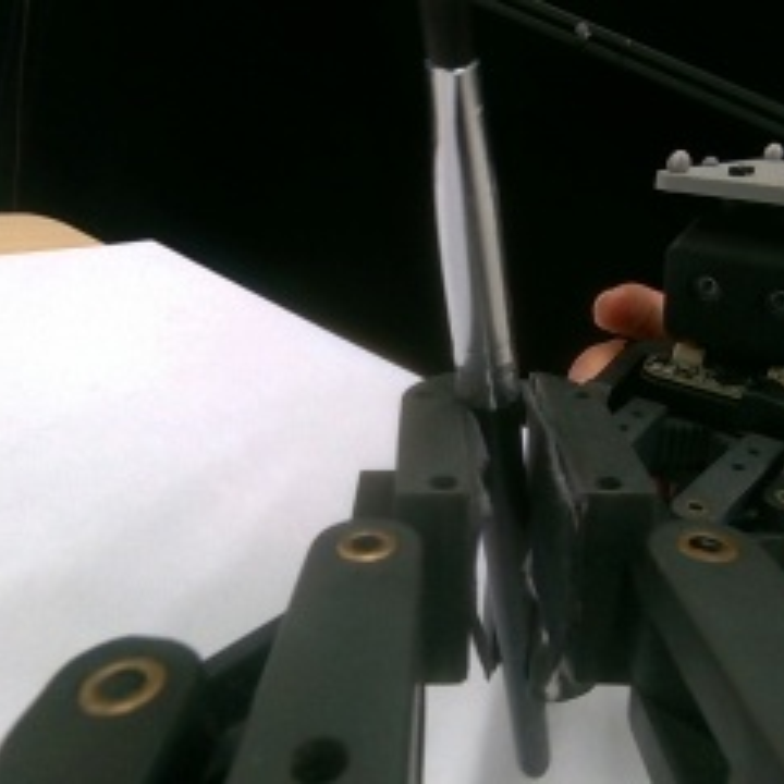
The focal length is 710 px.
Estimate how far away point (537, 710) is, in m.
0.124
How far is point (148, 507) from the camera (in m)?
0.277
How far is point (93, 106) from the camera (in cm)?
117.6
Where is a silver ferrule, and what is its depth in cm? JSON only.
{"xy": [465, 178], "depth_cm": 8.1}
